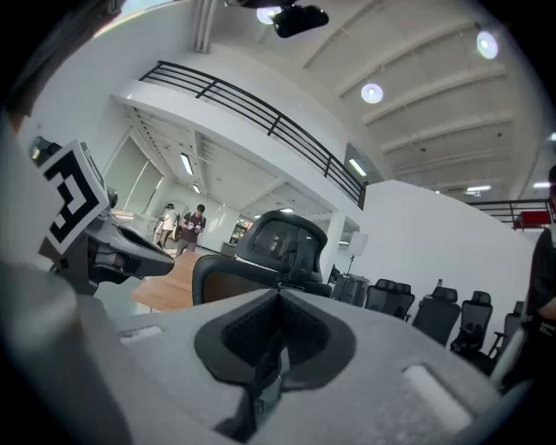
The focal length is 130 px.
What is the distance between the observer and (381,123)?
3.133 meters

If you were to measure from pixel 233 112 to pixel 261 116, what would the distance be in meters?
0.512

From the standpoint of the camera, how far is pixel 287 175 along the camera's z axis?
6.781 feet

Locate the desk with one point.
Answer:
(165, 286)

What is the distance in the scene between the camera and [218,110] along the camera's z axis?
1.462 meters

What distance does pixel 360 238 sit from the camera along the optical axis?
1807 mm

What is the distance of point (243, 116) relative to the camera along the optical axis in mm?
1851

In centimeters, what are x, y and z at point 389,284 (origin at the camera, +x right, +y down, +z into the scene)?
(149.7, 85.2, 137.3)

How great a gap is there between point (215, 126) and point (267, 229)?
1.961 metres

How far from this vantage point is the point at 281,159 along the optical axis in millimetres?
1961

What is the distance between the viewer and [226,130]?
1.554 meters

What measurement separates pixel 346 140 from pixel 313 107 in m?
1.294

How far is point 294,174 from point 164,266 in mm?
2160

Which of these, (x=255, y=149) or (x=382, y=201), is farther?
(x=382, y=201)

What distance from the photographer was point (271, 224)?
0.382m

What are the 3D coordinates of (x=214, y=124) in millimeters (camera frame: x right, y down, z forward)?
(-928, -1377, 1474)
